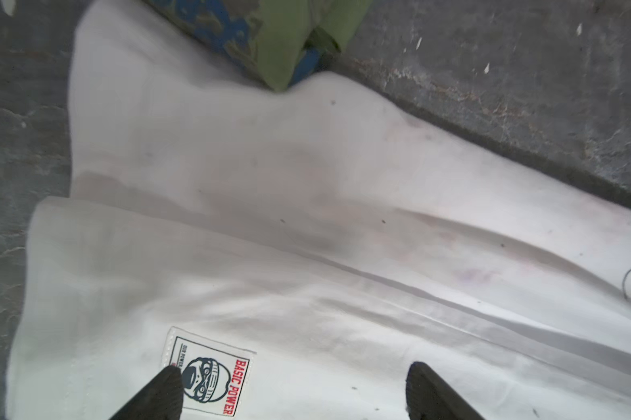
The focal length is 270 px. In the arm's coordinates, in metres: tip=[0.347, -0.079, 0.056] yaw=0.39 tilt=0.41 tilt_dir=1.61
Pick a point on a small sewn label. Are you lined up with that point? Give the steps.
Small sewn label: pixel (214, 365)
Going straight down, the gripper lands at: (279, 332)
Offset right in the image ≈ -0.032 m
Offset up in the image ≈ -0.015 m
Image right, in the arm's axes = (cos(yaw), sin(yaw)) = (cos(0.39), sin(0.39)) = (0.925, 0.380)
Image up, in the arm's axes = (-sin(yaw), cos(yaw)) = (-0.380, 0.925)
Move = offset right × image right + offset up × image up = -0.032 × (0.925, 0.380) + (-0.015) × (-0.380, 0.925) = (-0.024, -0.026) m
Target = tip + move = (0.347, -0.079) + (-0.024, -0.026) = (0.323, -0.105) m
Distance to move = √((-0.024)² + (-0.026)²) = 0.035 m
Lined up (within 0.02 m)? 0.035 ≥ 0.02, so no
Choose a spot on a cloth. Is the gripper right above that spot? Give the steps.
Cloth: pixel (294, 225)
Going straight down, the gripper lands at: (279, 332)
Offset right in the image ≈ 0.008 m
Offset up in the image ≈ 0.050 m
Image right, in the arm's axes = (cos(yaw), sin(yaw)) = (cos(0.39), sin(0.39)) = (0.925, 0.380)
Image up, in the arm's axes = (-sin(yaw), cos(yaw)) = (-0.380, 0.925)
Move = offset right × image right + offset up × image up = 0.008 × (0.925, 0.380) + 0.050 × (-0.380, 0.925) = (-0.012, 0.049) m
Target = tip + move = (0.347, -0.079) + (-0.012, 0.049) = (0.335, -0.030) m
Distance to move = √((-0.012)² + 0.049²) = 0.050 m
Lined up (within 0.02 m)? 0.050 ≥ 0.02, so no
